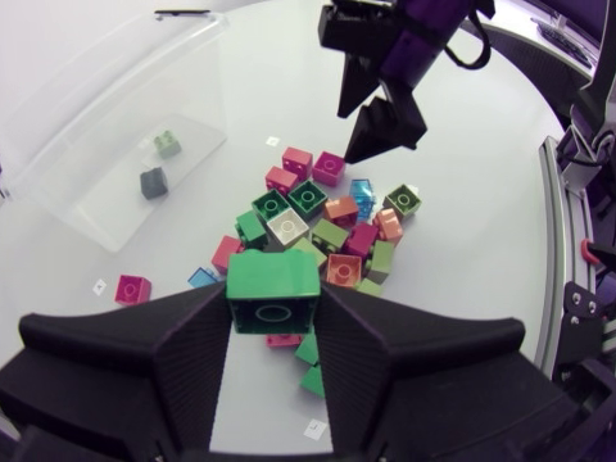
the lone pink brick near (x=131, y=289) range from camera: 26 centimeters.
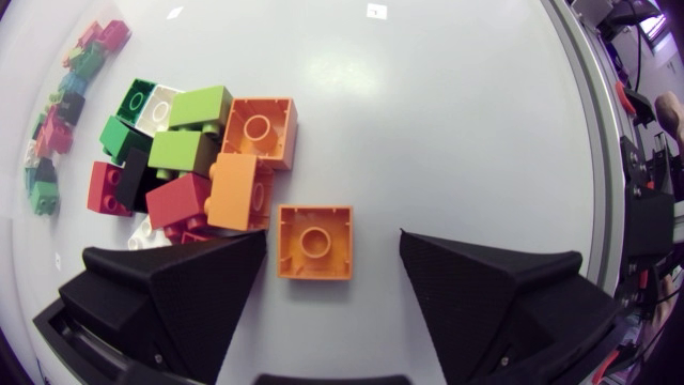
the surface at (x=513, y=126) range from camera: 13 centimeters.
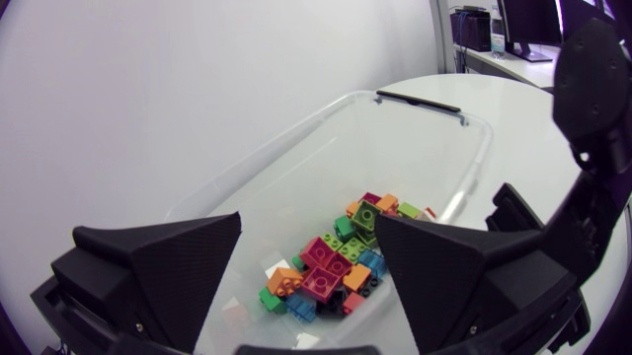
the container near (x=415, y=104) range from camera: 21 centimeters.
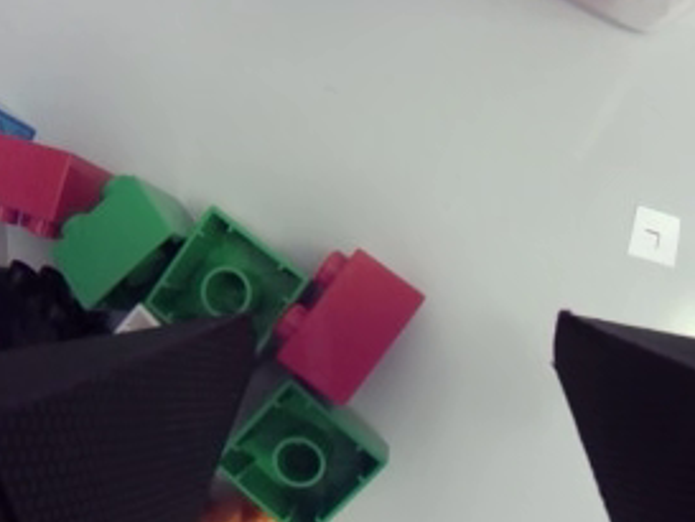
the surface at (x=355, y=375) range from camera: 13 centimeters.
